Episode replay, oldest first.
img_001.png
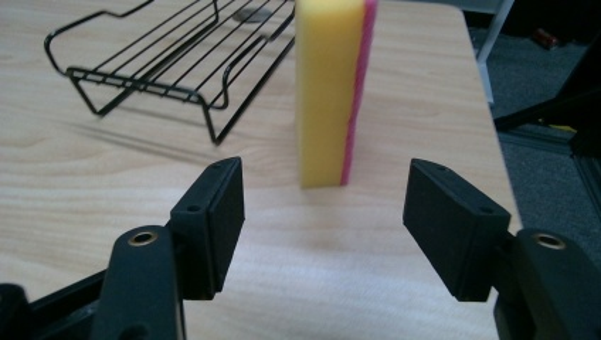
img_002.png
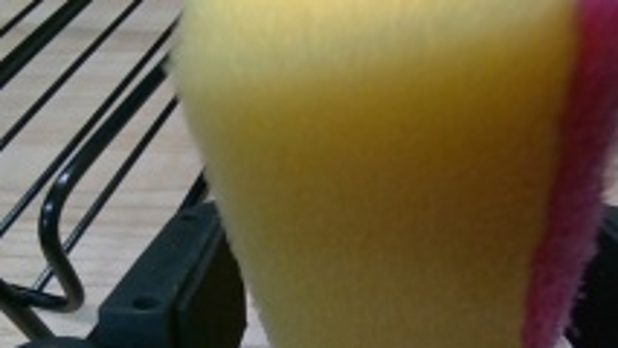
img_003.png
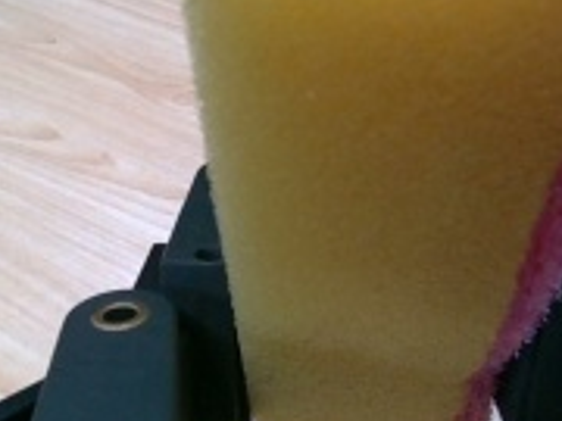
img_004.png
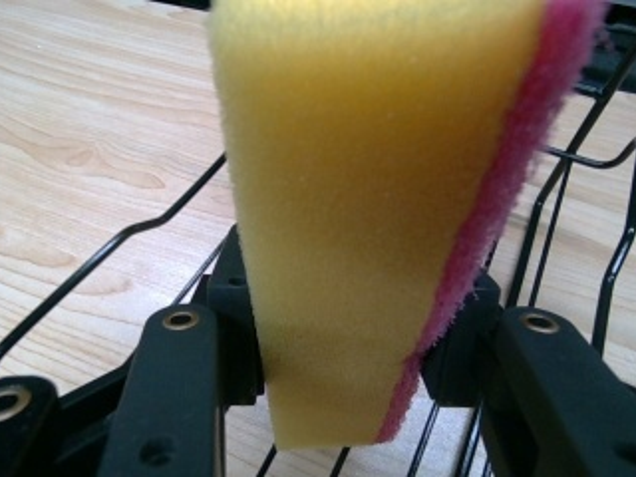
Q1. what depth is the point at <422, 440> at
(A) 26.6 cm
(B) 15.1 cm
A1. (B)

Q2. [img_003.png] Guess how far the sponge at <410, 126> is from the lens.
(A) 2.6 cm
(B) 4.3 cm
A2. (B)

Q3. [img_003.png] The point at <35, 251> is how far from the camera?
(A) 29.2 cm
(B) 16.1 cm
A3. (A)

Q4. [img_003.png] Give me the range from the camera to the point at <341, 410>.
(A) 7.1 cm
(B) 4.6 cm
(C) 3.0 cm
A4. (A)

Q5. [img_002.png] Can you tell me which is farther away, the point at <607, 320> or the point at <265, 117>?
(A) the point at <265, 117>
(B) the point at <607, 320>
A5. (B)

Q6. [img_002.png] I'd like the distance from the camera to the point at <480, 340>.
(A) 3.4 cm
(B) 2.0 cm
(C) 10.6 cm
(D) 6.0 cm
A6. (D)

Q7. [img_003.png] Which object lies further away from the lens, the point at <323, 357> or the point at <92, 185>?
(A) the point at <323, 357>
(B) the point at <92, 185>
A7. (B)

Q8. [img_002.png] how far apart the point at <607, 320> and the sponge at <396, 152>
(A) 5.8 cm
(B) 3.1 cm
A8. (A)

